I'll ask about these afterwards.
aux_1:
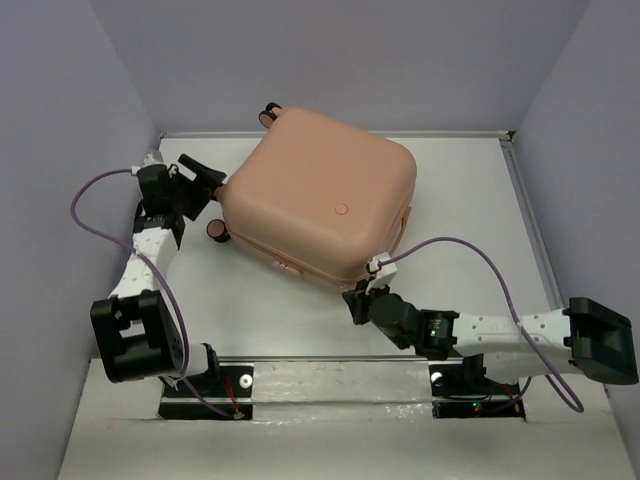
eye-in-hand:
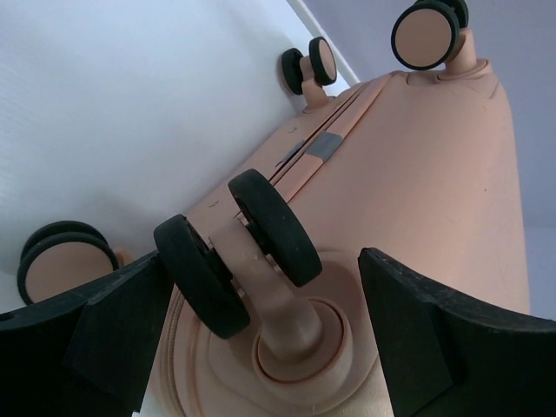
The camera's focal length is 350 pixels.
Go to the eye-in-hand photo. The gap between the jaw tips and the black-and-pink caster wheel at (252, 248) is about 0.028 meters.
